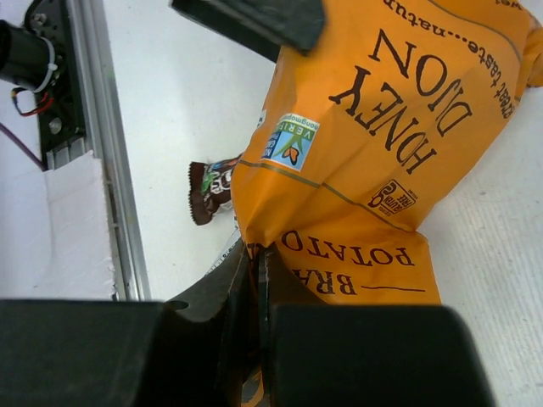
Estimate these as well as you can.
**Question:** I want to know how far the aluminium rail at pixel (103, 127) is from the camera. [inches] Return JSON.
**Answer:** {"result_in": 15.0}

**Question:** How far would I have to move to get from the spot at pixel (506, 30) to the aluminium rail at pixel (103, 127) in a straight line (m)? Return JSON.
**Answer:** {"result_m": 0.379}

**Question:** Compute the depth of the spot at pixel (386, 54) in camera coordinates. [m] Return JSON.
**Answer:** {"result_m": 0.120}

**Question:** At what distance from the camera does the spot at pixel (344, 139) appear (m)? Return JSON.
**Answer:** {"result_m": 0.122}

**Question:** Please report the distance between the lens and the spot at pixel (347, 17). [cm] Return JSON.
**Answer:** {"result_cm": 11.4}

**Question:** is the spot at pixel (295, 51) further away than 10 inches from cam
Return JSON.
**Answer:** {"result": false}

